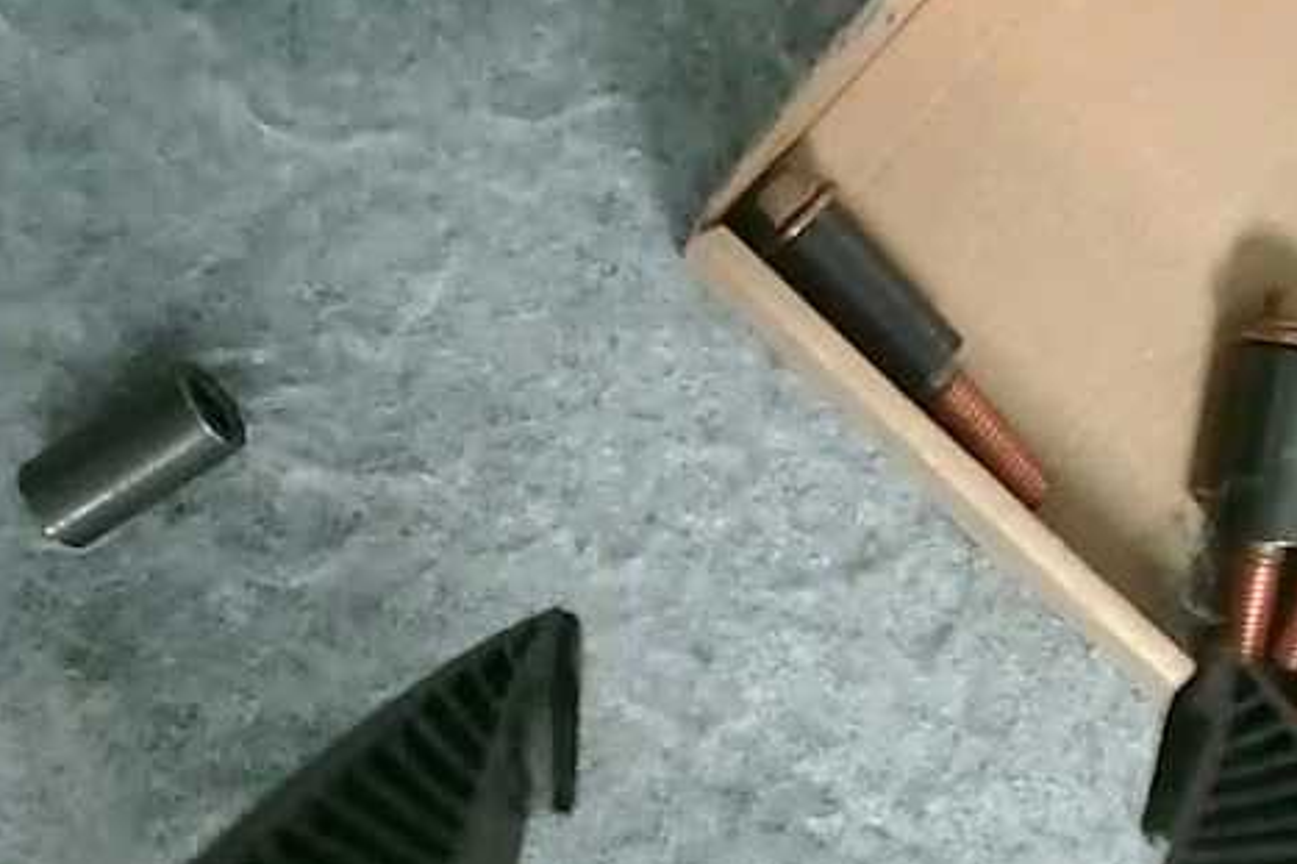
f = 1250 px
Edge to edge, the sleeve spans 1.9 cm.
